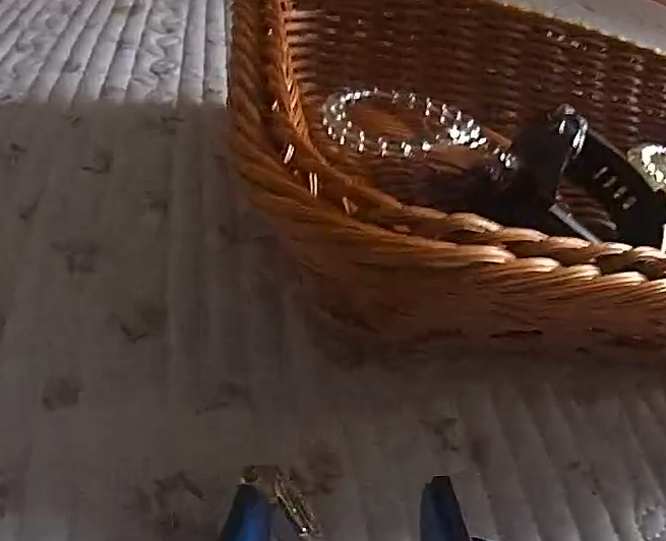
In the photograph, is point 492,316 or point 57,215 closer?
point 492,316

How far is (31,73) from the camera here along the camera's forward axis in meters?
0.249

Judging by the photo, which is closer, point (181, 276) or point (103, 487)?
point (103, 487)

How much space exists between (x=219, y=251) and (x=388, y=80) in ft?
0.391

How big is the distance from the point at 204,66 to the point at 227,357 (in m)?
0.174

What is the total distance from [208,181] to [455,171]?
0.082 metres

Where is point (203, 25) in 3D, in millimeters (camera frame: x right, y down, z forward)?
(-70, -135, 321)

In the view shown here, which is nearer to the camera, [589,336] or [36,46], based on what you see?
[589,336]

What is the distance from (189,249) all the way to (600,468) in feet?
0.439

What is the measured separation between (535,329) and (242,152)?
90 millimetres

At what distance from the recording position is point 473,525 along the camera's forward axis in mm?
135

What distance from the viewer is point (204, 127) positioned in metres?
0.237

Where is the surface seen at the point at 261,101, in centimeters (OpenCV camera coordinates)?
(-1.5, -3.6, 13.0)

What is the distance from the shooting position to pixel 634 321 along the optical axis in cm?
14.9

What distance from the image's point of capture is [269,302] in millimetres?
175

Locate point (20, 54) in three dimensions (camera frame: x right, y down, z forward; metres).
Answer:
(-0.148, -0.107, 0.262)

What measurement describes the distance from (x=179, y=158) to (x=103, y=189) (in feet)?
0.110

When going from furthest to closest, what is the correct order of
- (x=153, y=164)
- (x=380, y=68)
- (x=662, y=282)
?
(x=380, y=68) > (x=153, y=164) > (x=662, y=282)

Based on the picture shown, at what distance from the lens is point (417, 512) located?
135 millimetres

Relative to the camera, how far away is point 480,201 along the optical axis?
0.569ft

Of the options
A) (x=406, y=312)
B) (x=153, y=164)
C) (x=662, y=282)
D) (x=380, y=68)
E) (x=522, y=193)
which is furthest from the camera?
(x=380, y=68)

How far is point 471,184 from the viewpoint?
0.179 metres

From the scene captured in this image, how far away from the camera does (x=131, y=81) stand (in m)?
0.257
